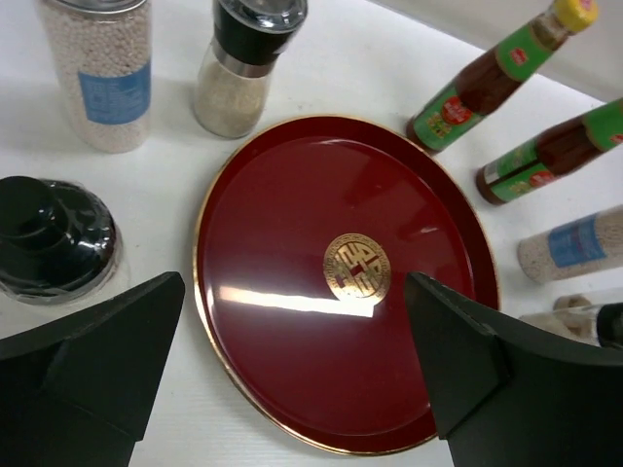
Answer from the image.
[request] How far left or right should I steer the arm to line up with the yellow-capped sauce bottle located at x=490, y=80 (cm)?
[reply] 17.3cm to the right
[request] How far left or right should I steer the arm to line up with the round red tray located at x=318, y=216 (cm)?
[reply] 1.8cm to the right
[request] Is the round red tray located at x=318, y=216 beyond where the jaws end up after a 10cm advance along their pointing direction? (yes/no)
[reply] yes
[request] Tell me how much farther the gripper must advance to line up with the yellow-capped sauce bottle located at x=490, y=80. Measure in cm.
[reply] 24.5cm
